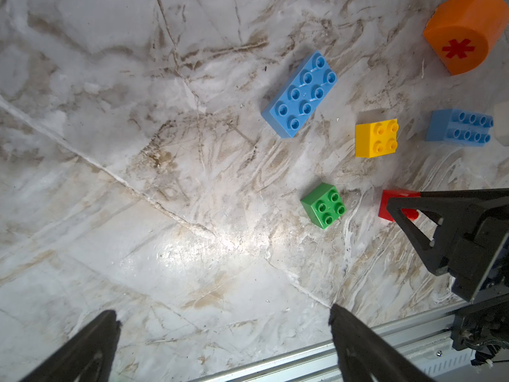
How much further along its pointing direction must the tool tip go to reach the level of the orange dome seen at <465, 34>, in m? Roughly 0.18 meters.
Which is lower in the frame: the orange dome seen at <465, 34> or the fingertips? The fingertips.
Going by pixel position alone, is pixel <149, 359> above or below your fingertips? Below.
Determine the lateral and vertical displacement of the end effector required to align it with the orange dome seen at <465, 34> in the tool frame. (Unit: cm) 22 centimeters right / 12 centimeters up.
